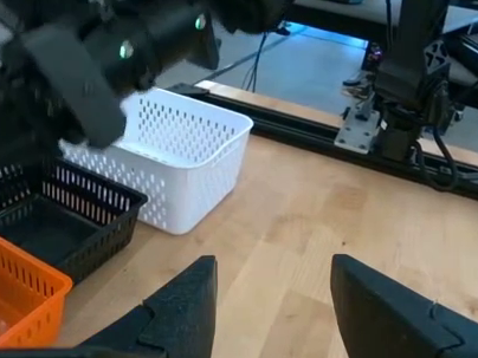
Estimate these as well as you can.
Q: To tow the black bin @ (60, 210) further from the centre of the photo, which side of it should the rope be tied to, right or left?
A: left
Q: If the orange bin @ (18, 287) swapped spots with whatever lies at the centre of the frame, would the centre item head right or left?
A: left
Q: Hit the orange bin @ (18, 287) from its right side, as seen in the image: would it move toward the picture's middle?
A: no
